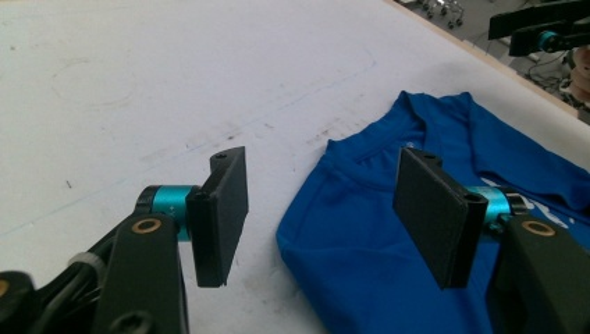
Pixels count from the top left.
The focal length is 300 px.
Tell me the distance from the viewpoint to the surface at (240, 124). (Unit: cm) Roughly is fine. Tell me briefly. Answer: Maybe 22 cm.
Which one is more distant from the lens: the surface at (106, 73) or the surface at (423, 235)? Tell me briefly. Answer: Probably the surface at (106, 73).
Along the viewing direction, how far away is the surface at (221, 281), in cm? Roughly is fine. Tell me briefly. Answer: Roughly 8 cm.
